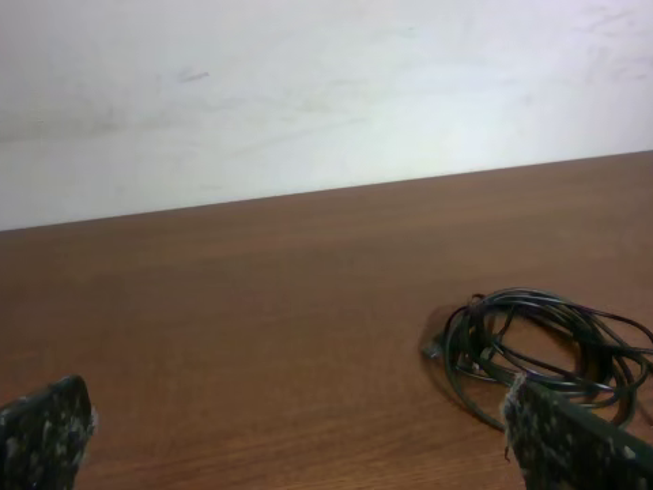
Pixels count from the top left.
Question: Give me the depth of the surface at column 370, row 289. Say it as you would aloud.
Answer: Forty-two centimetres.

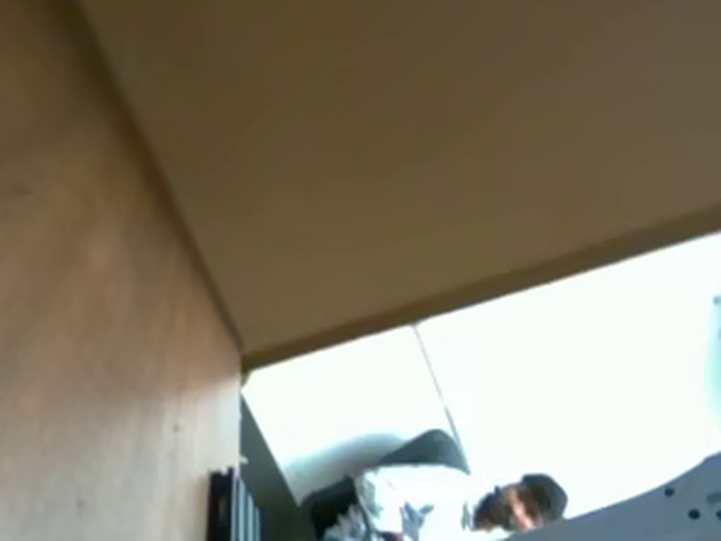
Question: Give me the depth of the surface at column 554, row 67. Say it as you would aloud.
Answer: Ninety centimetres.

